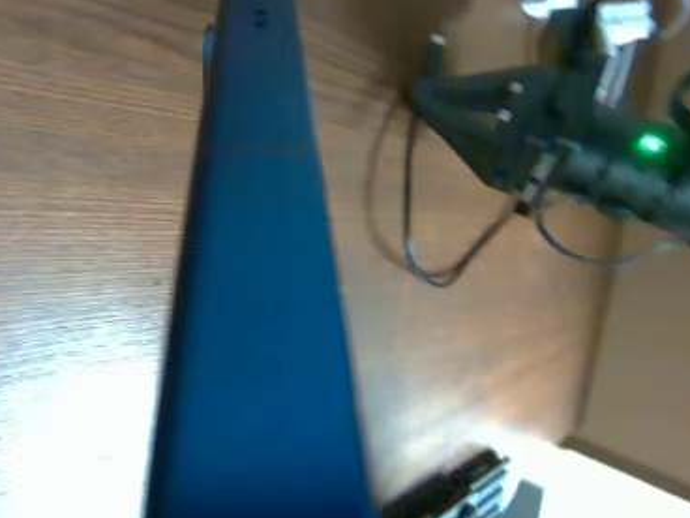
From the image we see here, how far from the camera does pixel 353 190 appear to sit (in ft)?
1.247

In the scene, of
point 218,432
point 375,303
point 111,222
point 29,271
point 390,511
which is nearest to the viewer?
point 218,432

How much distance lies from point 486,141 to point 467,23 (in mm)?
118

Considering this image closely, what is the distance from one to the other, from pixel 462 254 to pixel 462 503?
9.59 inches

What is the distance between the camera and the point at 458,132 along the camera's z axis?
398 millimetres

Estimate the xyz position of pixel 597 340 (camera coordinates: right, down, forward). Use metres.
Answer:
(0.350, 0.114, 0.914)

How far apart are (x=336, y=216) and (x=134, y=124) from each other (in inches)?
6.02

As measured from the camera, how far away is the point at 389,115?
39.6cm

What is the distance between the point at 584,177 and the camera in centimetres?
37.6

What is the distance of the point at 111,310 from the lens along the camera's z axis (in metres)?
0.258

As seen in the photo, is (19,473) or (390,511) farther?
(390,511)

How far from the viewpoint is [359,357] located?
425mm

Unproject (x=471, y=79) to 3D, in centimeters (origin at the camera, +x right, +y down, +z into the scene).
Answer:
(7.9, -11.4, 39.6)

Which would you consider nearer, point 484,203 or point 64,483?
point 64,483

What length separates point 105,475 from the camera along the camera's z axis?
0.896ft

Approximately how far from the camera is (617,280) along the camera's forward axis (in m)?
0.940

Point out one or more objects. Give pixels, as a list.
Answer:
- phone (254, 308)

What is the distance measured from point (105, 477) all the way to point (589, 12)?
1.289 feet
